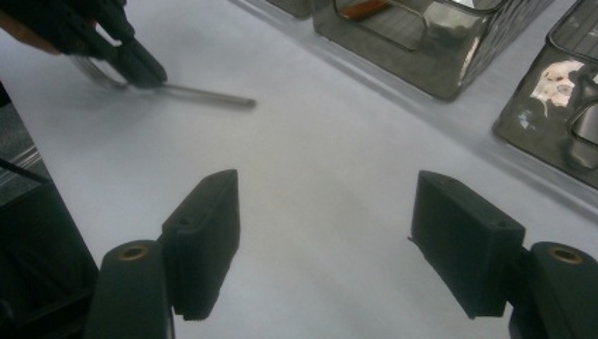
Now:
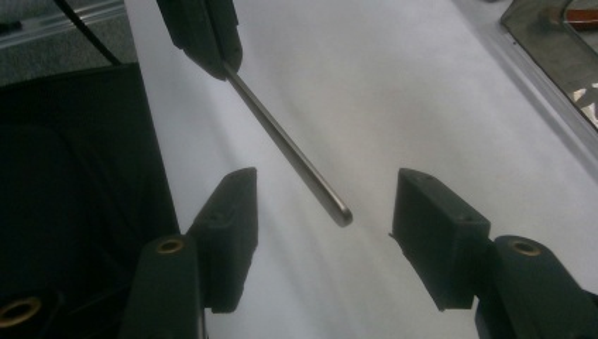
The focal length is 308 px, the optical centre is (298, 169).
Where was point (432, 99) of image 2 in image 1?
[278, 103]
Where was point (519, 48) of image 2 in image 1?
[334, 43]
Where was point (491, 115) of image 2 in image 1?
[324, 96]
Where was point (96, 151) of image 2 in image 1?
[35, 252]
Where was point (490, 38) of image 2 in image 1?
[311, 44]
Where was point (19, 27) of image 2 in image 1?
out of view
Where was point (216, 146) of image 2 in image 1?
[120, 203]
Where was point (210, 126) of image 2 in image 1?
[113, 191]
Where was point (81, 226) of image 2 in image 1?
[32, 317]
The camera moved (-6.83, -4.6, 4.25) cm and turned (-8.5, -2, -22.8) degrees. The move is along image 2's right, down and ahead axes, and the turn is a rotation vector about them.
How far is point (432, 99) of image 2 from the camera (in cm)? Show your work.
Match in image 1: (278, 103)
Lens distortion: small
Corrected for the turn = (278, 103) rotated by (8.5, 2, 22.8) degrees = (325, 54)
Parallax in x = 325 − 432 = -107 px
Pixels from centre = 325 − 298 = 27 px
Depth = (focal length × move right − pixels from centre × move ahead) ÷ parallax = (308 × (-6.83) − 27 × 4.25) ÷ (-107) = (-2103.64 − 114.75) ÷ (-107) = -2218.39 ÷ (-107) = 20.7 cm
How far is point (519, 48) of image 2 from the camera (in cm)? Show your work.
Match in image 1: (334, 43)
Lens distortion: small
Corrected for the turn = (334, 43) rotated by (8.5, 2, 22.8) degrees = (407, 15)
Parallax in x = 407 − 519 = -112 px
Pixels from centre = 407 − 298 = 109 px
Depth = (focal length × move right − pixels from centre × move ahead) ÷ parallax = (308 × (-6.83) − 109 × 4.25) ÷ (-112) = (-2103.64 − 463.25) ÷ (-112) = -2566.89 ÷ (-112) = 22.9 cm
